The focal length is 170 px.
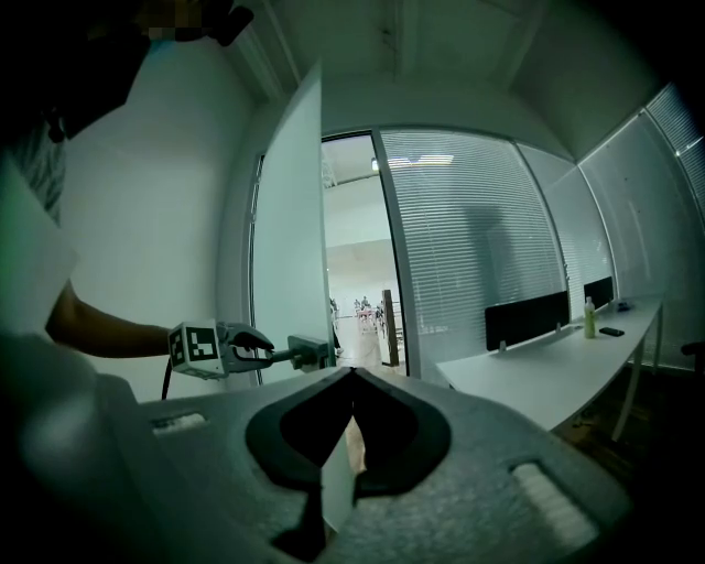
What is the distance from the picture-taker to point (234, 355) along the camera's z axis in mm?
256

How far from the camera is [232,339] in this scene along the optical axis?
0.269 metres

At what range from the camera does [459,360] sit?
0.718m

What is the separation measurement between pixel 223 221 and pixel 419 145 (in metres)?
1.459

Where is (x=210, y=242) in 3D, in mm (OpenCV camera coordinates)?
(-951, -251, 892)

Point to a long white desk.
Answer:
(551,379)

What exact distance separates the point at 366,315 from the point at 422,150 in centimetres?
269.5

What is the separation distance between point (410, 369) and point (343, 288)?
2.350 meters

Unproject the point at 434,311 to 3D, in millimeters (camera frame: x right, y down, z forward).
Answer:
(410, 156, 786)

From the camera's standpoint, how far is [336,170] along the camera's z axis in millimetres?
2420

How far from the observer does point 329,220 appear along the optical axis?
2.772 meters

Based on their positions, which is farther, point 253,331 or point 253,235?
point 253,235

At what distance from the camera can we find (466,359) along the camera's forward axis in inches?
27.98

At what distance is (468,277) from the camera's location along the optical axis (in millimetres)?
787

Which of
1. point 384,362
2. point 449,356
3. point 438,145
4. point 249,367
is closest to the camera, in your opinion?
point 249,367

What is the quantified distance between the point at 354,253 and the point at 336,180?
1391mm

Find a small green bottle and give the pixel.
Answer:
(590, 318)

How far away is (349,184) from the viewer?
9.238ft

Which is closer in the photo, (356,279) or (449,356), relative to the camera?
(449,356)

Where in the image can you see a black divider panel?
[527, 321]
